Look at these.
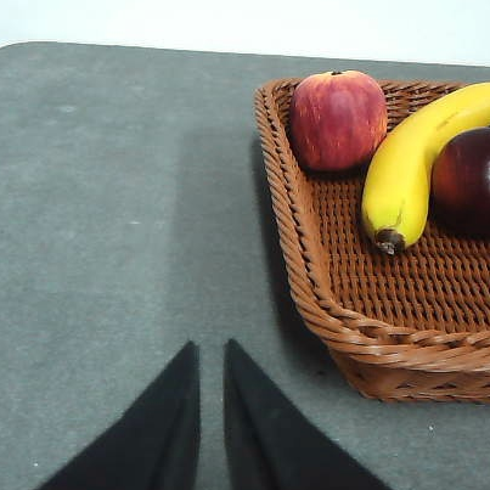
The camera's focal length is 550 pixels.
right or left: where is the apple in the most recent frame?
right
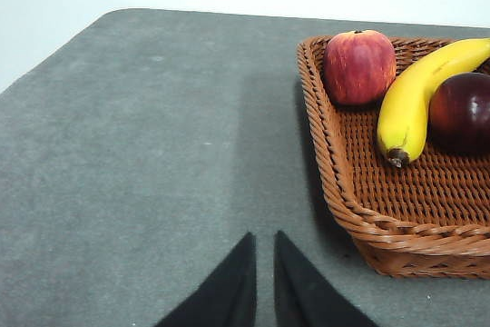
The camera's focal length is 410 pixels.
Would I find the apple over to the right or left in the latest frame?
right
